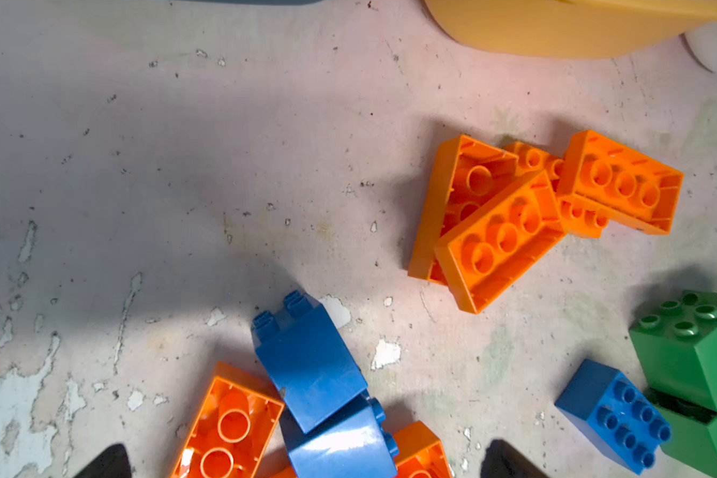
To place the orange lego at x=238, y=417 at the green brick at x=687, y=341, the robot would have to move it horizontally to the right in the image.
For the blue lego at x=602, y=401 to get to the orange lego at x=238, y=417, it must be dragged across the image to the left.
